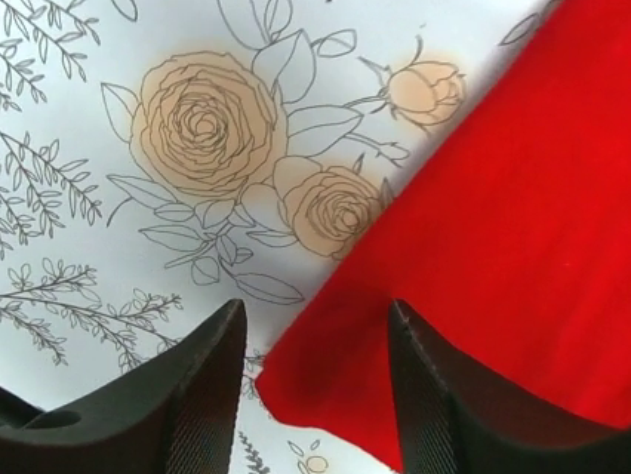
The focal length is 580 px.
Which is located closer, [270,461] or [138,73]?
[138,73]

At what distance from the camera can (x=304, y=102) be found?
14.8 centimetres

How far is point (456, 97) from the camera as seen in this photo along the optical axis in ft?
0.476

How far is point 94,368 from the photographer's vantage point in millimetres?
185

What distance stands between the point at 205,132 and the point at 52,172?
4.5 centimetres

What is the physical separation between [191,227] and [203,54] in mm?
47

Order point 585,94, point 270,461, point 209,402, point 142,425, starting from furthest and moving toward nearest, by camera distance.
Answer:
point 270,461 → point 585,94 → point 209,402 → point 142,425

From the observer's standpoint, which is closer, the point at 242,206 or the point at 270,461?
the point at 242,206

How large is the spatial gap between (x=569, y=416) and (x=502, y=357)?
0.093 m

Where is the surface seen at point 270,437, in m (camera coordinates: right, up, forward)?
(-0.015, -0.066, 0.192)

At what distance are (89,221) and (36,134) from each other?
0.027m

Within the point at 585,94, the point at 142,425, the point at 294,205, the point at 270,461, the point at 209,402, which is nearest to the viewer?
the point at 142,425

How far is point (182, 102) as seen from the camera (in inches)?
5.91

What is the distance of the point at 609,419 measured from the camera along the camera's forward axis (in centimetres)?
17.2

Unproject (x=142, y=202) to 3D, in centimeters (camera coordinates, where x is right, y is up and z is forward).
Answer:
(-4.8, 1.0, 16.2)

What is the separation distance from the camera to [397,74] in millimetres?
144

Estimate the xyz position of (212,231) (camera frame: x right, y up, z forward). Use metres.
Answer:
(-0.029, 0.001, 0.164)

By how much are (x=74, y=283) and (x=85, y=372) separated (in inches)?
1.27

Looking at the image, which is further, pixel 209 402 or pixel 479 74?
pixel 479 74

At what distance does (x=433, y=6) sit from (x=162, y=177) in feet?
0.269

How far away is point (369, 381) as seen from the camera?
17.8 centimetres

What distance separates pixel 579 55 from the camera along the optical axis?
0.134 meters

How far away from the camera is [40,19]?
0.472 ft
